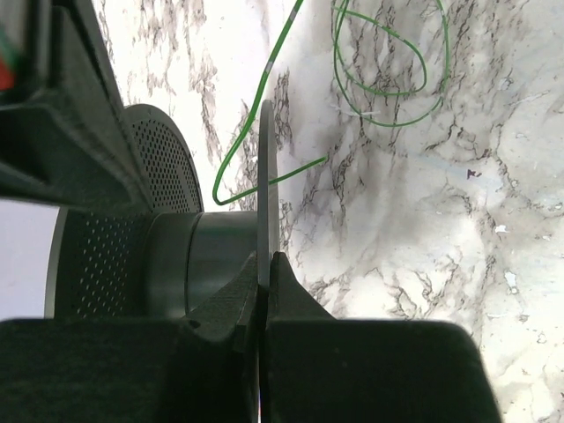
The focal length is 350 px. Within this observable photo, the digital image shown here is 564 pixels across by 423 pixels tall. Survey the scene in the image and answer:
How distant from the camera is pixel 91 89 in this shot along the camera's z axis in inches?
2.73

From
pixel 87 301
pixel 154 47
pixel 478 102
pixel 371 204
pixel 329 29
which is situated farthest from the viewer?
pixel 154 47

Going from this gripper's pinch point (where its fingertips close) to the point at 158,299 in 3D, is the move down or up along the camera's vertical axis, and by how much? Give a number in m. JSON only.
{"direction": "down", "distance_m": 0.021}

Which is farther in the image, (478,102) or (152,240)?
(478,102)

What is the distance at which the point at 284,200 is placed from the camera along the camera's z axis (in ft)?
1.150

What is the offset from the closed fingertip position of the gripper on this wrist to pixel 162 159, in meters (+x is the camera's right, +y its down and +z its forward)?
(-0.061, -0.050, 0.043)

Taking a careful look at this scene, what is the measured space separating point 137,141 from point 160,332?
15.1 centimetres

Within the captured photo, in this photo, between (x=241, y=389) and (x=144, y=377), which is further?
(x=241, y=389)

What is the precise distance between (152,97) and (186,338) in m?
0.416

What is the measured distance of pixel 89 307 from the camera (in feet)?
0.398

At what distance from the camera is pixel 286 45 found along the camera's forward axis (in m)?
0.289

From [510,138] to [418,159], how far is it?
62 millimetres

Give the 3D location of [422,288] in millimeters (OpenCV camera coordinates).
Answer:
(122, 64, 304)

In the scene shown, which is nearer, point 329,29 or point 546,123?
point 546,123

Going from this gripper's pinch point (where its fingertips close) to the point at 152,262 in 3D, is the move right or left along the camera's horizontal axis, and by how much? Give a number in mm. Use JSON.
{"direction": "left", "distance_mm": 55}

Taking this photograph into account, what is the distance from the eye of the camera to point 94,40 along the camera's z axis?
0.078 meters

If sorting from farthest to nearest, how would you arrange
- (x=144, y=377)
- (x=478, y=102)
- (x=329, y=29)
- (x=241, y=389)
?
(x=329, y=29) > (x=478, y=102) > (x=241, y=389) > (x=144, y=377)

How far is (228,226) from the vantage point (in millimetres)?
172

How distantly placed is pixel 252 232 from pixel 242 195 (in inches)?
8.33

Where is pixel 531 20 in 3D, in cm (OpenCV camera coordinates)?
(14.7, -11.6, 20.3)

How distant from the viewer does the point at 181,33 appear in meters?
0.342

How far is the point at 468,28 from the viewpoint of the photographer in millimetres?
220

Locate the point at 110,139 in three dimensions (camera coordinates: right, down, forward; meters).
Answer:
(-0.040, -0.018, 0.079)

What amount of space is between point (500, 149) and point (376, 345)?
0.253 meters

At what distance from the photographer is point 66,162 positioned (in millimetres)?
84

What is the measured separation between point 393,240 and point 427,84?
0.423 ft

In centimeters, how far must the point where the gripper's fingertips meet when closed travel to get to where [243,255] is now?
1.8
